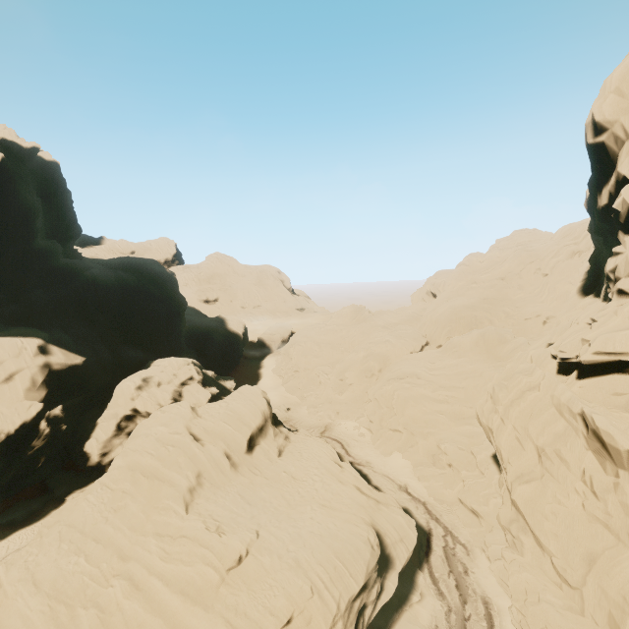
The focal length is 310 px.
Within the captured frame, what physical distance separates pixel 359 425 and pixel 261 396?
62.8 ft

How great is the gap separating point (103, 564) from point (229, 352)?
53.8m

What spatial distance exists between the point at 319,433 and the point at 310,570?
27807 millimetres

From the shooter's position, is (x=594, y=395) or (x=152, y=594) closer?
(x=594, y=395)

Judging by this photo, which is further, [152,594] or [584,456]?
[152,594]

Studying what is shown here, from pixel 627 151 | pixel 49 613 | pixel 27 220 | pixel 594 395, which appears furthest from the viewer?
pixel 27 220

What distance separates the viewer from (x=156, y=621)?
15789mm

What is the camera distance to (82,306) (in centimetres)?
4956

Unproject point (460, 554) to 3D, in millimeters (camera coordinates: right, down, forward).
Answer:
(11855, 19519, 25547)

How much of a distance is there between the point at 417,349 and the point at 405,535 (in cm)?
2731

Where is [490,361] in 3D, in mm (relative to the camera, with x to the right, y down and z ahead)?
(20807, 5506, 37094)

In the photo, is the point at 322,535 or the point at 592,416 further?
the point at 322,535

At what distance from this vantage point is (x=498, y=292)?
47.7 metres

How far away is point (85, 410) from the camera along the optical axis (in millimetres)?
42844

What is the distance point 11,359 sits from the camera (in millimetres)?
35312

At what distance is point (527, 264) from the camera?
46812mm

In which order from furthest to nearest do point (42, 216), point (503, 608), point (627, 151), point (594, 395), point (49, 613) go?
point (42, 216) → point (503, 608) → point (49, 613) → point (594, 395) → point (627, 151)

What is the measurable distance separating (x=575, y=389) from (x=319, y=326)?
5037 centimetres

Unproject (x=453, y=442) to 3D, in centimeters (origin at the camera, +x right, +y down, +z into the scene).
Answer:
(1433, 1322, 3241)

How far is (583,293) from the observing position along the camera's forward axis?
22.3 meters

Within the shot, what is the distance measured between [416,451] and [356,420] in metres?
12.0

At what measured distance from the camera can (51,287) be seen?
157 feet

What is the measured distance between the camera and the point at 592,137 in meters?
15.2
